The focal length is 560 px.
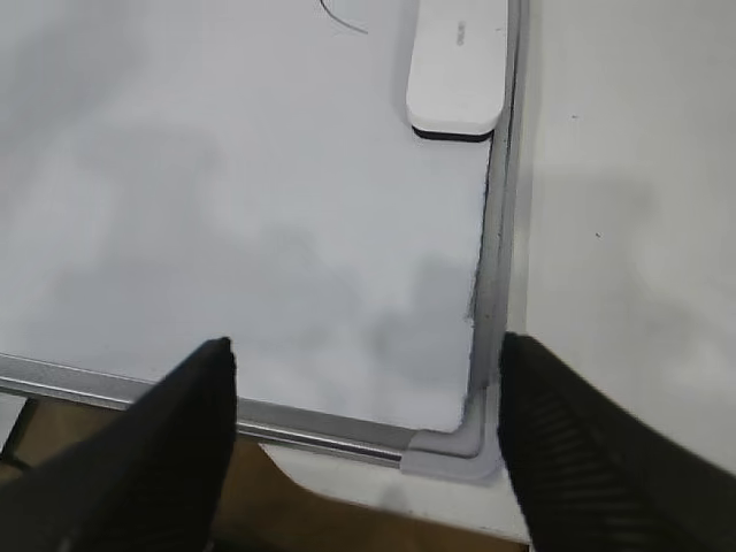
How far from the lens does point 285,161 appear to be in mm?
369

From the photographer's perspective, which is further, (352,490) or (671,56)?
(671,56)

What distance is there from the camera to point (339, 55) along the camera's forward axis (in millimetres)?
404

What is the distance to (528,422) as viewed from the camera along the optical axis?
10.3 cm

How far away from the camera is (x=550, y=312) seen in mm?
320

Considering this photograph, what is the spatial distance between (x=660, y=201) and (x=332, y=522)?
26.6cm

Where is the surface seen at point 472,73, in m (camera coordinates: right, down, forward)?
(0.066, -0.118, 0.368)

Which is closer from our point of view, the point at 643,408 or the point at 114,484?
the point at 114,484

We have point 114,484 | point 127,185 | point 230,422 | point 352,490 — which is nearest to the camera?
point 114,484

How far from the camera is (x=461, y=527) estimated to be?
0.917 feet

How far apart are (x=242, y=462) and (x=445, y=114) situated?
9.23 inches

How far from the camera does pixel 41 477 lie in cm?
7.0

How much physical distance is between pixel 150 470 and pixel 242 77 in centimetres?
36.3

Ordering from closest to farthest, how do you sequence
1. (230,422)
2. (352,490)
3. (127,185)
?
1. (230,422)
2. (352,490)
3. (127,185)

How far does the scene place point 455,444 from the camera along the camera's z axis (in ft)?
0.940

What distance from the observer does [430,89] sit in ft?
1.195

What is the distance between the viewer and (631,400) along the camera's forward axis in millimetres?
304

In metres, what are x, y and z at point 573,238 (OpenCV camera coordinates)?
(0.122, -0.010, 0.340)

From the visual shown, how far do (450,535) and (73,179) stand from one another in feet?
1.019

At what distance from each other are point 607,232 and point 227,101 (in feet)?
0.865

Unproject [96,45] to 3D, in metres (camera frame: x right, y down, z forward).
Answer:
(-0.201, -0.153, 0.416)

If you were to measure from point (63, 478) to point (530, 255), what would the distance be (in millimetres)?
297
